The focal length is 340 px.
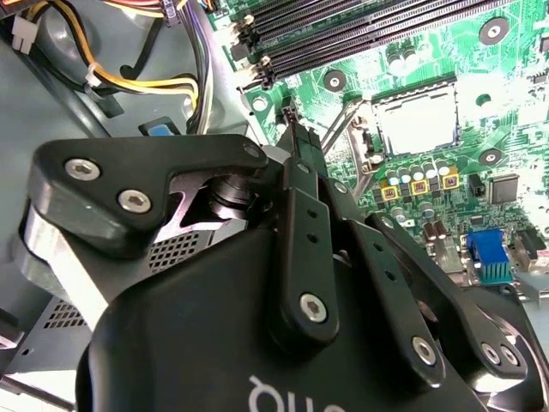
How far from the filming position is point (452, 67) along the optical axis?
16.9 centimetres

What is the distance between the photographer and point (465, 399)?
0.077 meters

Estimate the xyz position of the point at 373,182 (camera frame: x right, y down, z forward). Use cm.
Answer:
(6.7, -1.5, 22.7)

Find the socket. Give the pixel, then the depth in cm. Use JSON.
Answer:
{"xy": [371, 129], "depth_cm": 19.8}

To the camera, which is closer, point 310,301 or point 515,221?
point 310,301

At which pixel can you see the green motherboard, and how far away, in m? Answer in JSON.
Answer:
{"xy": [493, 81], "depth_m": 0.172}

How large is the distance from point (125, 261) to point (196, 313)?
24mm

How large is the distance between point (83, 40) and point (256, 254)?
0.439ft

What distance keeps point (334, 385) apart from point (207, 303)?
0.028 metres

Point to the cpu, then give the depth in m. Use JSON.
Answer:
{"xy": [418, 120], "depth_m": 0.185}

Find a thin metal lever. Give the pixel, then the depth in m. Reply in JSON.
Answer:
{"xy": [341, 129], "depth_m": 0.198}

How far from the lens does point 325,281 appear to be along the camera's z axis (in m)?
0.076

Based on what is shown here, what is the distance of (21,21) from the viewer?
173mm

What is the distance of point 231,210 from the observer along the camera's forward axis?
117mm

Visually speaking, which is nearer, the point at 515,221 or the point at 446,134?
the point at 446,134

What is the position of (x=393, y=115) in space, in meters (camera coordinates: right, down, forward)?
(0.066, -0.049, 0.185)

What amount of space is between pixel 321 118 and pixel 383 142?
0.129ft

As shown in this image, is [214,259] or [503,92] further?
[503,92]

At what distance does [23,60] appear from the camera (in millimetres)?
188

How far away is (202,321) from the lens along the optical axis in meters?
0.061

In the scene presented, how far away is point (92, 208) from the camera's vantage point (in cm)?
6.8
